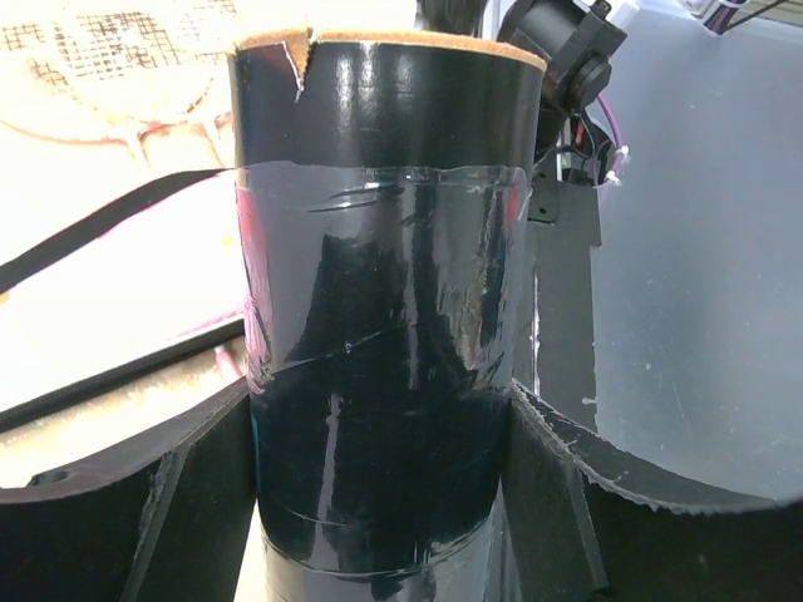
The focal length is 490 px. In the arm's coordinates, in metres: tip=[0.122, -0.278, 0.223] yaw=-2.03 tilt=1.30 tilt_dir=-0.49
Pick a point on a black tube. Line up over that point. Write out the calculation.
Black tube: at (385, 176)
Going straight down, the gripper lands at: (382, 385)
Gap right in the picture ≈ -0.006 m
Gap up in the picture ≈ 0.012 m
Picture right, in the arm's axes = (cos(yaw), sin(yaw)) = (cos(-2.03), sin(-2.03)) = (-0.443, -0.896)
Picture up, in the arm's axes = (-sin(yaw), cos(yaw)) = (0.896, -0.443)
Move = gap right × picture right + gap up × picture up = -0.006 × (-0.443, -0.896) + 0.012 × (0.896, -0.443) = (0.013, 0.000) m
Target = tip + move = (0.122, -0.278) + (0.013, 0.000) = (0.135, -0.278) m
Length of the move = √(0.013² + 0.000²) = 0.013 m
Lined up before moving (within 0.02 m)? 0.013 < 0.02, so yes
